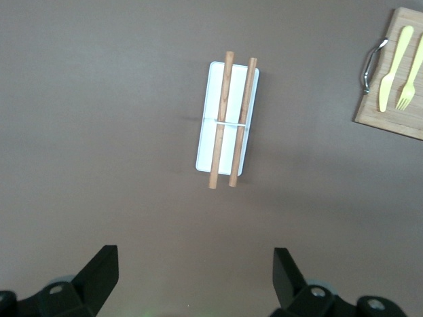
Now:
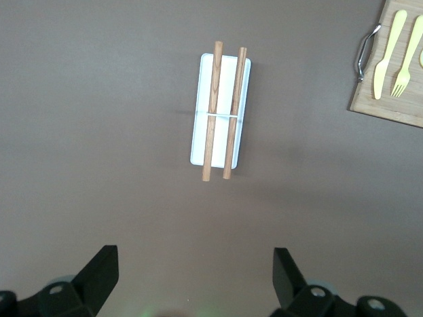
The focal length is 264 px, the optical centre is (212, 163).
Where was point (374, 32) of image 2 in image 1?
[380, 46]
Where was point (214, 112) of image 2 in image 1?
[223, 120]
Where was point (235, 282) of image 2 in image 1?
[236, 288]
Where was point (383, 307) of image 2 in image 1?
on the gripper
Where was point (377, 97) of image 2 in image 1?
[382, 110]
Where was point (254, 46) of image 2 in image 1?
[262, 56]
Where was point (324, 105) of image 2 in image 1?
[329, 116]
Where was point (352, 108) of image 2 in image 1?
[357, 119]
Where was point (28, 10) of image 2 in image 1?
[41, 13]
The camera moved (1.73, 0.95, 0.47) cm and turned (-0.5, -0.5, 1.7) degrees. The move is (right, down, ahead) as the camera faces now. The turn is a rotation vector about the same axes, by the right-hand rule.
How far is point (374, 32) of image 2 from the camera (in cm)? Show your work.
Match in image 1: (380, 46)
Lens distortion: small
With the camera's turn undone = (380, 46) rotated by (0.5, 0.5, -1.7) degrees = (380, 38)
Parallax in x = 380 - 374 = 6 px, too small to triangulate
Estimated depth ≈ 53.8 cm
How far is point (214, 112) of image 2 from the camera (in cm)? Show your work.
Match in image 1: (223, 120)
Lens distortion: small
With the camera's turn undone = (223, 120) rotated by (0.5, 0.5, -1.7) degrees = (224, 117)
Parallax in x = 224 - 214 = 10 px
Pixels from centre = 224 - 212 = 12 px
Depth = (focal length · move right - pixels from centre · move ahead) / parallax = (264 · 1.73 - 12 · 0.47) / 10 = (456.72 - 5.64) / 10 = 451.08 / 10 = 45.1 cm
